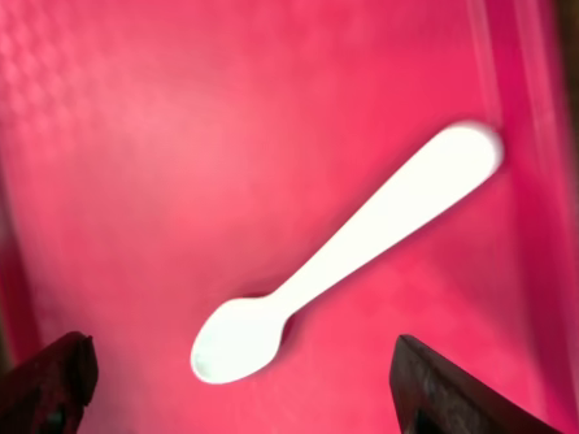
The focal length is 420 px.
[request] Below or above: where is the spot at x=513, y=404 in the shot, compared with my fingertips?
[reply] below
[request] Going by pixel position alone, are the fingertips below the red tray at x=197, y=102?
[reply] yes
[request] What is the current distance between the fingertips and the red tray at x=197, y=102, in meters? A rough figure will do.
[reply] 0.13
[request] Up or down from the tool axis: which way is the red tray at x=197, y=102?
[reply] up
